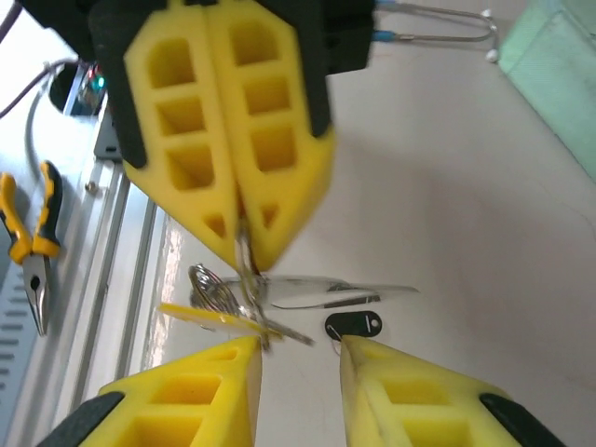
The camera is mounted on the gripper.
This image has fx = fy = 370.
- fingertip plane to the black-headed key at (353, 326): 0.17 metres.
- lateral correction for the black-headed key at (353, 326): Right.
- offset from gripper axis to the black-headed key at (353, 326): 0.04 metres right / 0.14 metres down.
